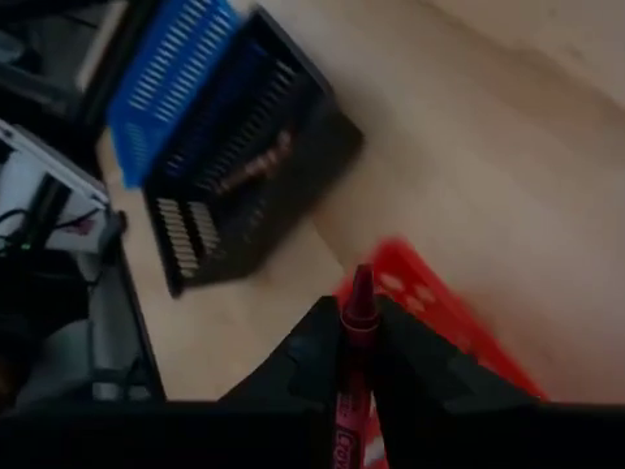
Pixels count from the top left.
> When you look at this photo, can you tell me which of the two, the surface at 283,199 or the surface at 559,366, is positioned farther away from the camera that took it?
surface at 283,199
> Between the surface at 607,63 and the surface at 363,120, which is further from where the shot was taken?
surface at 363,120
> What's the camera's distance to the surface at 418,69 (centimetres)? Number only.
23.0
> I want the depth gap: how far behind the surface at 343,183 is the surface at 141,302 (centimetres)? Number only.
13.7
